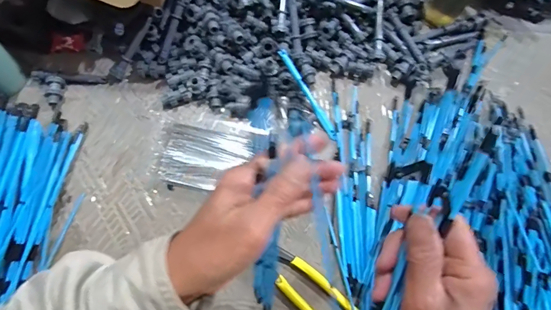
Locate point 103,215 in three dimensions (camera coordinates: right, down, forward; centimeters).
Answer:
(-22.3, 7.9, 47.9)

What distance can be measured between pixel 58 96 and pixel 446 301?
0.52 metres

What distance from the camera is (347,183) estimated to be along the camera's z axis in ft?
1.61

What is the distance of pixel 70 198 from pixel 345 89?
404 millimetres

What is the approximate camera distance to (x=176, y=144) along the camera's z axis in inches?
19.81

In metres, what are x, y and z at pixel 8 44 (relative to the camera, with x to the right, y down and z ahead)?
(-0.367, -0.152, 0.507)

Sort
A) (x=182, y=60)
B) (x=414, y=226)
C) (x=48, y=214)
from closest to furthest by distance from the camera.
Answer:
(x=414, y=226), (x=48, y=214), (x=182, y=60)

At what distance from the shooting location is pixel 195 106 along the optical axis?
52.5 cm

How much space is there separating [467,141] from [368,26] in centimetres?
21.0

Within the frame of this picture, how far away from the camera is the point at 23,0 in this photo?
0.48 m

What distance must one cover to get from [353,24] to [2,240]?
20.43 inches

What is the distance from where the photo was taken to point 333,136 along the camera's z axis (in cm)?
51.0

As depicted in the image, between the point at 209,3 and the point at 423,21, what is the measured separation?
31.7cm

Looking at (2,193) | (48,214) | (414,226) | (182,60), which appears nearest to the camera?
(414,226)

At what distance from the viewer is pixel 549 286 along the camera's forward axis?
436mm

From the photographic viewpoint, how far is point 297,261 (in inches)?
17.96

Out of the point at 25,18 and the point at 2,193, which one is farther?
the point at 25,18

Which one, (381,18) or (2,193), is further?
(381,18)

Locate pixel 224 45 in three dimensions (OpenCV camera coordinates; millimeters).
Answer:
(-69, -150, 505)

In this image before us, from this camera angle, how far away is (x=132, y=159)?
0.50m

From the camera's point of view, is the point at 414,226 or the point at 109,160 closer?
the point at 414,226

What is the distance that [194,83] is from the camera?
50.2cm

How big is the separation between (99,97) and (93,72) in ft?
0.14
